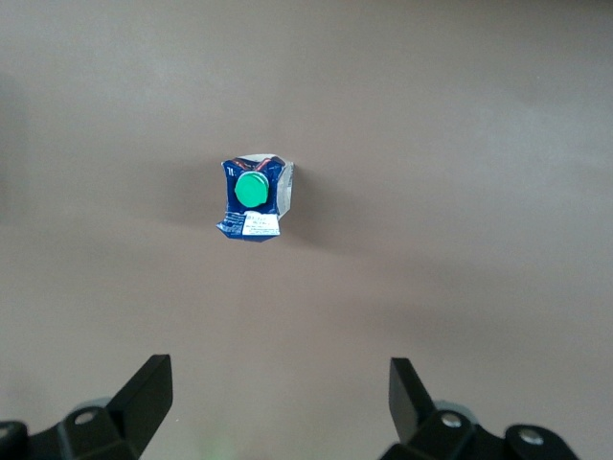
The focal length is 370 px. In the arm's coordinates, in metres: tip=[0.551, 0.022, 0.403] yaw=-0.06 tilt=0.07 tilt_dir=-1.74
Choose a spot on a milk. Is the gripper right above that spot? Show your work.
Milk: at (254, 195)
Where the gripper would land: (300, 222)
Offset right in the picture ~ -0.040 m
Offset up in the picture ~ 0.059 m
Picture right, in the arm's axes = (cos(yaw), sin(yaw)) = (cos(-0.06), sin(-0.06)) = (0.998, -0.060)
Picture up, in the arm's axes = (-sin(yaw), cos(yaw)) = (0.060, 0.998)
Move = offset right * picture right + offset up * picture up = -0.040 * (0.998, -0.060) + 0.059 * (0.060, 0.998) = (-0.036, 0.061) m
Target = tip + move = (0.551, 0.022) + (-0.036, 0.061) = (0.515, 0.083) m
Length of the move = sqrt((-0.036)**2 + 0.061**2) = 0.071 m
Lined up (within 0.02 m)? 0.071 >= 0.02, so no
